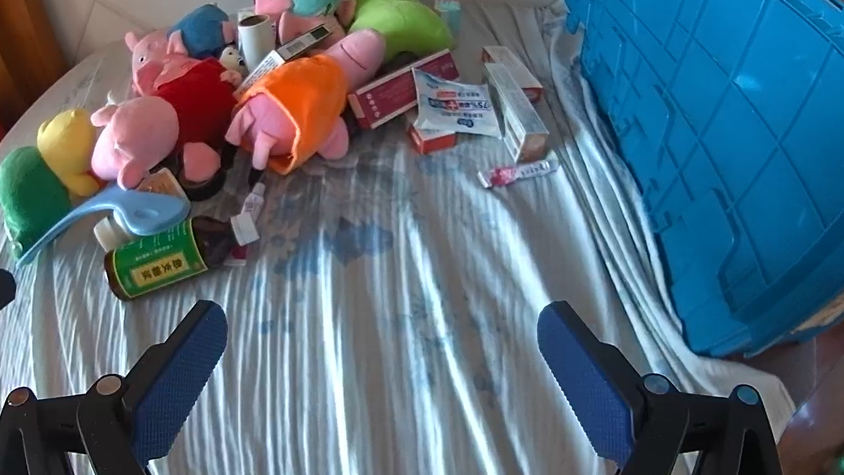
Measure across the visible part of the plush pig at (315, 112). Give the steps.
Real span ≈ 12.1 cm
Opposite edges: (292, 61), (336, 158)
Span in pixels = √((336 − 292)² + (158 − 61)²) = 107 px
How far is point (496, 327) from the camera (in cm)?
30.8
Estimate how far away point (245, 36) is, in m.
0.482
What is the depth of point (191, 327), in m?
0.088
